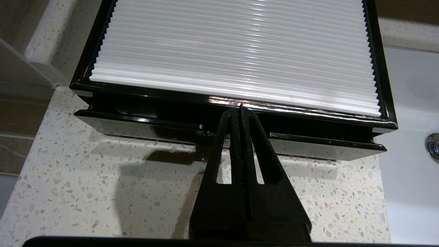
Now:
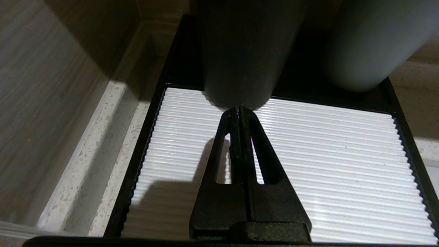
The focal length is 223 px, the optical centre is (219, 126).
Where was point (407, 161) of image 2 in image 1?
[361, 6]
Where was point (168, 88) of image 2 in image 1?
out of view
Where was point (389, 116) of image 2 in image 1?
out of view
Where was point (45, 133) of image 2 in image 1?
out of view
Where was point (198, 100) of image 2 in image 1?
out of view
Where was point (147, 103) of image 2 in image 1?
out of view
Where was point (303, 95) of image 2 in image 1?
out of view
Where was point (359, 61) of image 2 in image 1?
out of view
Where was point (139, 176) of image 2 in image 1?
[113, 7]
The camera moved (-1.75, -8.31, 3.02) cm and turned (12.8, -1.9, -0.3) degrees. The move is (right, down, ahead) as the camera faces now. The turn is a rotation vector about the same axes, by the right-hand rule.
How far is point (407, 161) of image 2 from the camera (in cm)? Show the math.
Match in image 1: (361, 6)
Lens distortion: small
Without the rotation = (361, 6) rotated by (-12.8, 1.9, 0.3) degrees = (359, 63)
Disparity in y = 63 - 161 = -98 px
Pixels from centre = 63 - 126 = -63 px
Depth = (focal length * move down - pixels from centre * move ahead) / disparity = (223 * (-8.31) - (-63) * 3.02) / (-98) = (-1853.13 - (-190.26)) / (-98) = -1662.87 / (-98) = 17.0 cm
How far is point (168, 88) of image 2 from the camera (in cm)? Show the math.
Match in image 1: out of view, so can't triangulate
Depth by eye: about 19.1 cm
